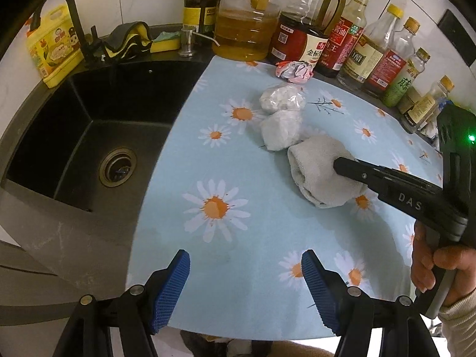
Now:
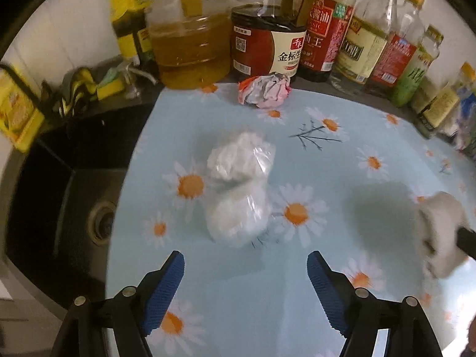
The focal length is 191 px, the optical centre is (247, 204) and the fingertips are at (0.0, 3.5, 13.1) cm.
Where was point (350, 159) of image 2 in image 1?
[350, 125]
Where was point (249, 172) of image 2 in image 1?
[291, 106]
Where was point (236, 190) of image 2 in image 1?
[284, 112]
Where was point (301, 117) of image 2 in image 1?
[317, 94]
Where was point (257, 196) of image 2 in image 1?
[299, 116]
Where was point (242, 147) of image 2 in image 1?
[289, 90]
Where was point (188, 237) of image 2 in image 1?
[241, 143]
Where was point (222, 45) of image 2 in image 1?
[268, 36]
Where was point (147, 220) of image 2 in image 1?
[205, 128]
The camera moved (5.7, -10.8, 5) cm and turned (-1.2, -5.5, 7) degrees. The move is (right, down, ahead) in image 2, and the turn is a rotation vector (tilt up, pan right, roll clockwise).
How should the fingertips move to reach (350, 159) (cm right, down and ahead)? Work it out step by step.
Same point in image 1: (350, 125)
Lens distortion: too large to triangulate
Estimated depth ≈ 20.2 cm
Right of the camera ≈ 12.5 cm
Down from the camera ≈ -5.5 cm
From the fingertips = (right, down, depth) − fingertips = (12.5, -5.5, 20.2) − (0.0, 3.5, 13.1) = (12.5, -9.0, 7.1) cm
Between the fingers? no
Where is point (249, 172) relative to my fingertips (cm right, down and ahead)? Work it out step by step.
Same point in image 1: (291, 106)
Lens distortion: too large to triangulate
Estimated depth ≈ 15.1 cm
Right of the camera = (x − centre x) × depth ÷ focal length = (249 − 247) × 15.1 ÷ 191 = 0.2 cm
Down from the camera = (y − centre y) × depth ÷ focal length = (172 − 204) × 15.1 ÷ 191 = -2.5 cm
From the fingertips = (right, down, depth) − fingertips = (0.2, -2.5, 15.1) − (0.0, 3.5, 13.1) = (0.2, -6.0, 2.0) cm
Between the fingers? no
